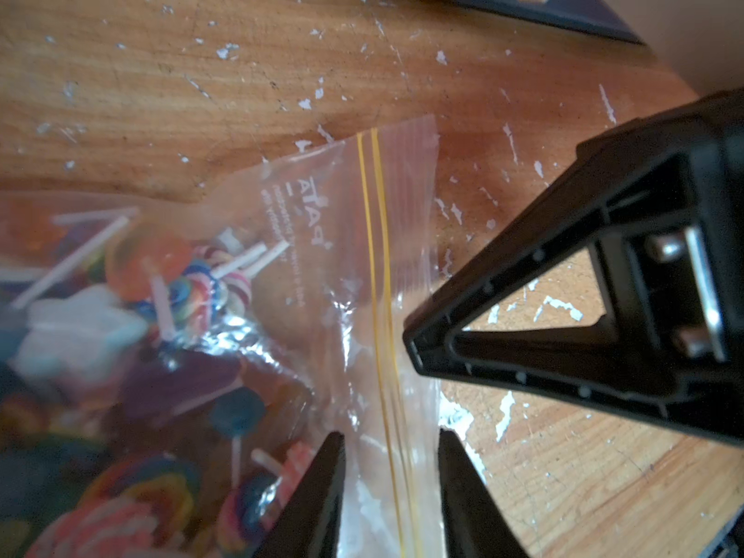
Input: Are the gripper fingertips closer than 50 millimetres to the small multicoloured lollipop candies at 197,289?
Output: no
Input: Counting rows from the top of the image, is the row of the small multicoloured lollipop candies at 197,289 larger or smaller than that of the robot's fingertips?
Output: smaller
